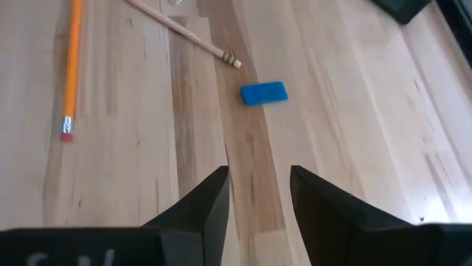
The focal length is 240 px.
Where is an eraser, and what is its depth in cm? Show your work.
Position in the image: (265, 91)
Opposite edges: (262, 83), (265, 104)
Apparent size = √((265 - 262)² + (104 - 83)²) = 21 px
True size ≈ 2.2 cm
Distance from the camera = focal length × true size / apparent size = 240 × 2.2 / 21 = 25.1 cm
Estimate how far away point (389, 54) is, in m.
0.31
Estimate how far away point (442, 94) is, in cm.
30.3
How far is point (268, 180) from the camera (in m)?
0.22
